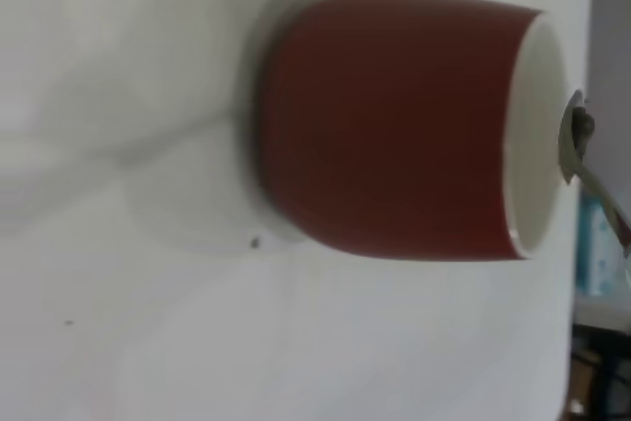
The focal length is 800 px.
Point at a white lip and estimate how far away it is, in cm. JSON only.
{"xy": [531, 181], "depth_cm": 27.3}
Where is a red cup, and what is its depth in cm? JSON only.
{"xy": [410, 114], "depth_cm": 23.9}
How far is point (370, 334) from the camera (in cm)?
36.4
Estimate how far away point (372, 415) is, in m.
0.373
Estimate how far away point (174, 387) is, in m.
0.240
